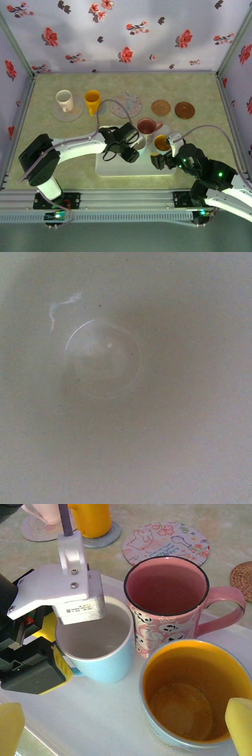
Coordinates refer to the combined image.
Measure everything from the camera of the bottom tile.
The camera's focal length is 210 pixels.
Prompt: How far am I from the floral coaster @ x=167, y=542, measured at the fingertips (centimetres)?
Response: 42.2 centimetres

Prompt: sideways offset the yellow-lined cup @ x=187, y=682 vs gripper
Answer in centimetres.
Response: 8.1 centimetres to the right

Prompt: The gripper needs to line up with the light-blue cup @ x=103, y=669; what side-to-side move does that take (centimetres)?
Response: 2.0 centimetres to the left

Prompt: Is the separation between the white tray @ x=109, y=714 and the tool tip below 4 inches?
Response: no

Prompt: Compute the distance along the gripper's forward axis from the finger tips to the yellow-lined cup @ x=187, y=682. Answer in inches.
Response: 5.3 inches

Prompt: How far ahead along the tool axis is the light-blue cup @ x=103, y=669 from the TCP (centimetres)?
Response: 11.0 centimetres

